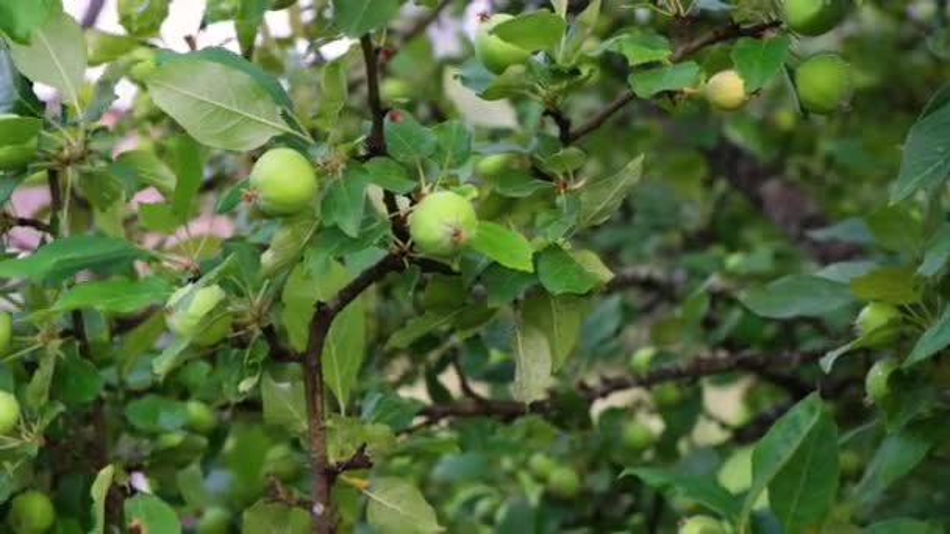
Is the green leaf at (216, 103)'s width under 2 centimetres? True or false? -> false
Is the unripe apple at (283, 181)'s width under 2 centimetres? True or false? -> false
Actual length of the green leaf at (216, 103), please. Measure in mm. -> 79 millimetres
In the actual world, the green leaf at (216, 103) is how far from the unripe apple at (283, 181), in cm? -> 6.6 centimetres
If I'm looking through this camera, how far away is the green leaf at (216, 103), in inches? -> 43.0 inches
